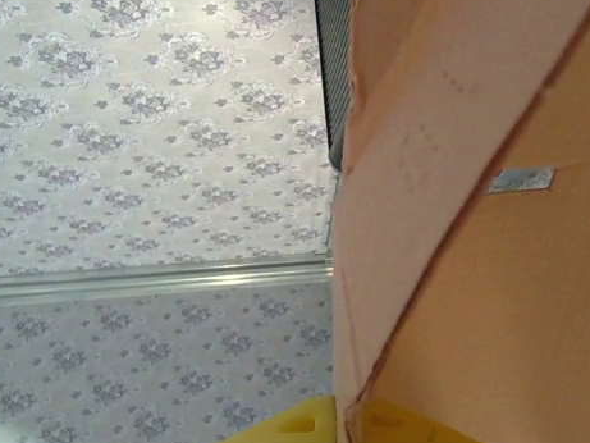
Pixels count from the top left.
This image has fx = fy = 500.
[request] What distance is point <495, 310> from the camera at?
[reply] The range from the camera to point <495, 310> is 114 millimetres.
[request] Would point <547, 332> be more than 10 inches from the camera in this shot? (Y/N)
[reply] N
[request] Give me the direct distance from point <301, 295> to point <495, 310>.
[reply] Going straight from point <301, 295> to point <495, 310> covers 772 millimetres.
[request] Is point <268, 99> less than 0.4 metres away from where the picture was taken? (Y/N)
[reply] N
